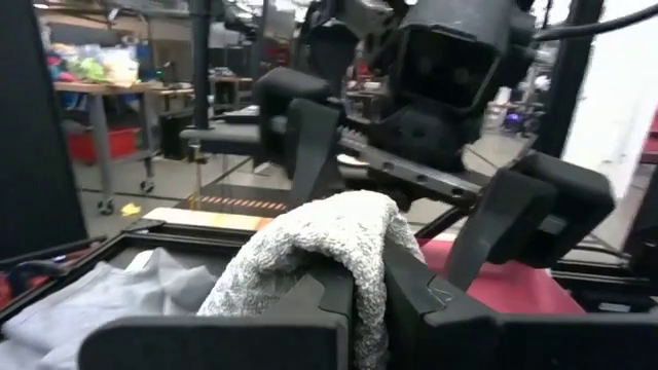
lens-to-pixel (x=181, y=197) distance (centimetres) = 312
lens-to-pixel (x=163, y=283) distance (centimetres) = 44
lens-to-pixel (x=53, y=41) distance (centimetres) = 276
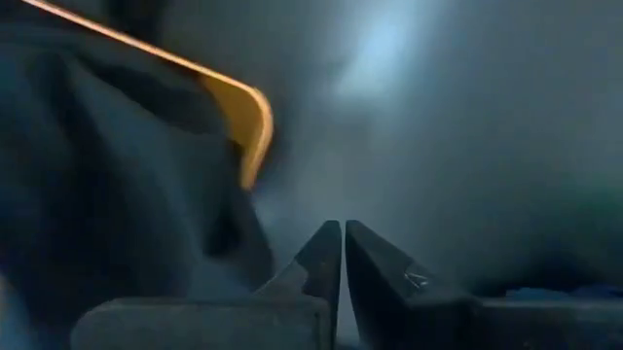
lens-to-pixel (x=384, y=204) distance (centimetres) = 24
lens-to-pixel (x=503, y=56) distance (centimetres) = 20
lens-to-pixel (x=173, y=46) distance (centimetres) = 19
